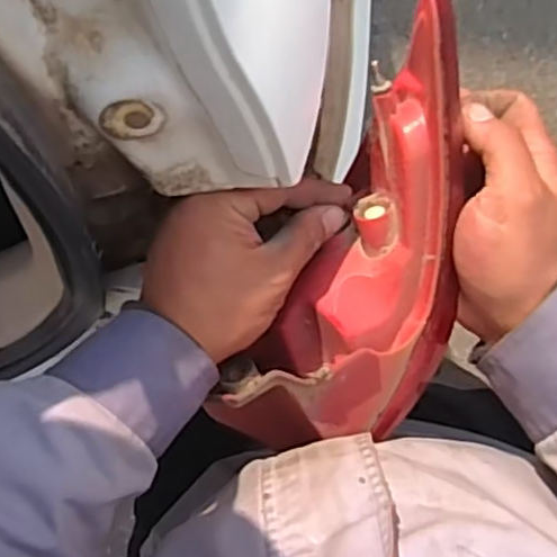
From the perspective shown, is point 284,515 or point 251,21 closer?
point 251,21

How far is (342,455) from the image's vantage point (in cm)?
36.9

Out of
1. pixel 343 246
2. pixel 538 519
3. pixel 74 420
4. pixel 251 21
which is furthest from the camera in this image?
pixel 343 246

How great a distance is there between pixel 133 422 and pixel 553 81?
124.0 centimetres

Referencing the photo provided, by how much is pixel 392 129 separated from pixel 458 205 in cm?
5.3

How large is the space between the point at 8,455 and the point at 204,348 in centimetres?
10.4

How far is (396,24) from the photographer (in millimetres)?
1376

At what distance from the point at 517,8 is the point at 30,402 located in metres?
1.27

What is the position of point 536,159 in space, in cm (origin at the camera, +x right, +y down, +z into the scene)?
(13.3, -6.2, 38.7)

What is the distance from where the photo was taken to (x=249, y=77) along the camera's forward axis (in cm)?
31.1

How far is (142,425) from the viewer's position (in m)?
0.35

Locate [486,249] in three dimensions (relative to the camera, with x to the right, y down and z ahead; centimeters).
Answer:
(10.2, -1.4, 36.7)

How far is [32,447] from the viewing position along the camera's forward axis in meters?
0.33

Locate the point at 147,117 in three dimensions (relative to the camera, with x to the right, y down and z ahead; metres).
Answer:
(-0.059, -0.073, 0.333)

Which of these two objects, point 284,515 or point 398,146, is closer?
point 284,515

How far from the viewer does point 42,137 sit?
13.38 inches

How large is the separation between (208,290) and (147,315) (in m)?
0.03

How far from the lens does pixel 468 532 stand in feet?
1.06

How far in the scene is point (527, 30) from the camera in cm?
136.4

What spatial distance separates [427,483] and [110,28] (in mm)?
250

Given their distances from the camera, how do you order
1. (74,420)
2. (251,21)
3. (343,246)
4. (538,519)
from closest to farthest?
(251,21) → (74,420) → (538,519) → (343,246)

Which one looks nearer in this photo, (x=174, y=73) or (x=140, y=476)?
(x=174, y=73)

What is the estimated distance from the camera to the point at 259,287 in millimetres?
379
